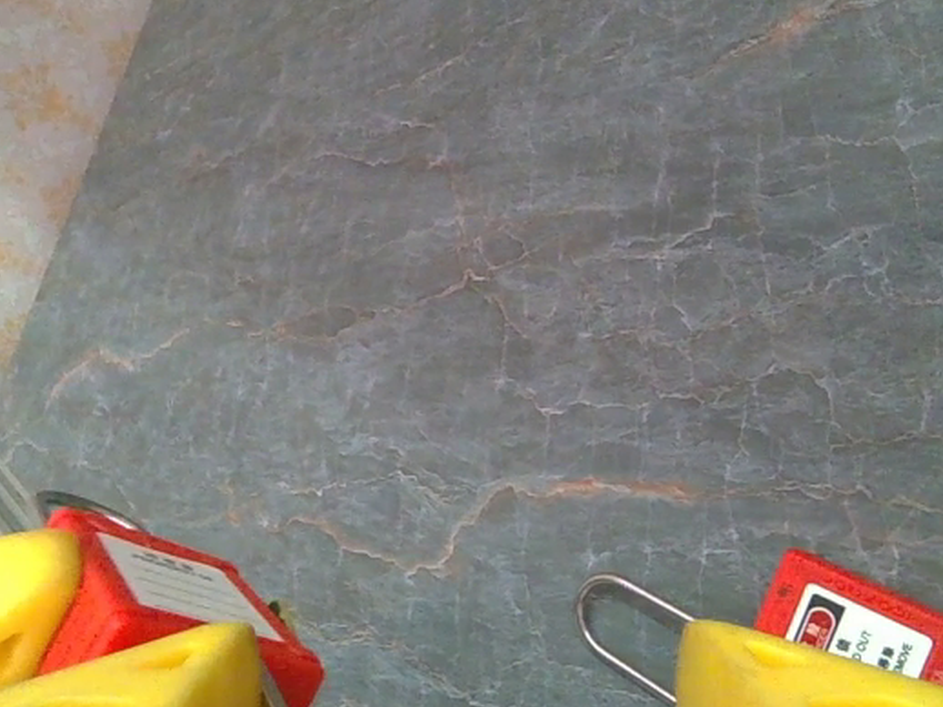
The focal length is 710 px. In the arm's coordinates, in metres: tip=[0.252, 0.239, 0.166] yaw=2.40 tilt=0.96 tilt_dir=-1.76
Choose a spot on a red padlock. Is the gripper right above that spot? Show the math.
Red padlock: pixel (152, 594)
Going straight down, the gripper lands at: (775, 637)
Offset right in the picture ≈ -0.046 m
Offset up in the picture ≈ 0.008 m
Picture right, in the arm's axes = (cos(yaw), sin(yaw)) = (cos(2.40), sin(2.40)) = (-0.737, 0.675)
Picture up, in the arm's axes = (-sin(yaw), cos(yaw)) = (-0.675, -0.737)
Move = offset right · picture right + offset up · picture up = -0.046 · (-0.737, 0.675) + 0.008 · (-0.675, -0.737) = (0.029, -0.037) m
Target = tip + move = (0.252, 0.239) + (0.029, -0.037) = (0.281, 0.202) m
Length of the move = √(0.029² + (-0.037)²) = 0.047 m
Lined up (within 0.02 m)? 0.047 ≥ 0.02, so no
